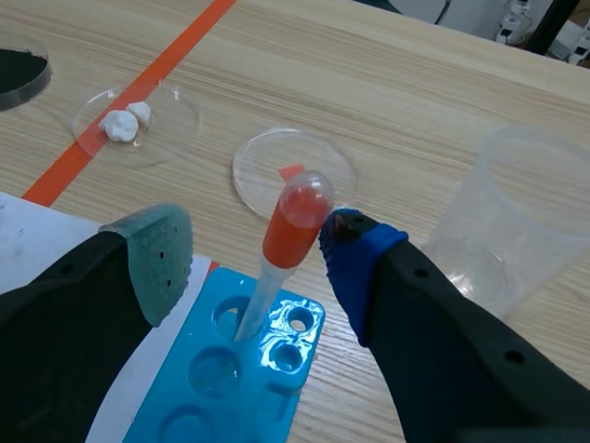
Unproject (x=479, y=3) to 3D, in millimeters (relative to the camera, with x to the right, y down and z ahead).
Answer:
(677, -800, 1517)

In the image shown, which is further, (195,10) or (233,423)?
(195,10)

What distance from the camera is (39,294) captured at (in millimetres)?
62

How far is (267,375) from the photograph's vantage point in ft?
0.51

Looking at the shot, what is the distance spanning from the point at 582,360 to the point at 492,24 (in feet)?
5.47

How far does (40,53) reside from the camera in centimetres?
34.8

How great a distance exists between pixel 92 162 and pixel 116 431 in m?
0.18

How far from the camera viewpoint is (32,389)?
0.195ft

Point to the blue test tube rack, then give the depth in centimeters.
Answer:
(214, 388), 15.0 centimeters

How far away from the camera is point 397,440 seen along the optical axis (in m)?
0.21

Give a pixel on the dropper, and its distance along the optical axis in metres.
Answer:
[287,226], 0.095 metres

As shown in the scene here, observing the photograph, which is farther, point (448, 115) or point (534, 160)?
point (448, 115)

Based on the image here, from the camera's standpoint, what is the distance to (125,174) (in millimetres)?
289

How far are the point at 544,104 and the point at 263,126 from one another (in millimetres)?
285

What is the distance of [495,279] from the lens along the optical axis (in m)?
0.23

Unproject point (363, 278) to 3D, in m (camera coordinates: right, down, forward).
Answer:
(0.014, 0.012, 0.086)

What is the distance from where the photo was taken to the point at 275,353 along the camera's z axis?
0.16 metres

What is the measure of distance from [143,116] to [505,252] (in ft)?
0.84

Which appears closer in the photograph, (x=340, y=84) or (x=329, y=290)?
(x=329, y=290)
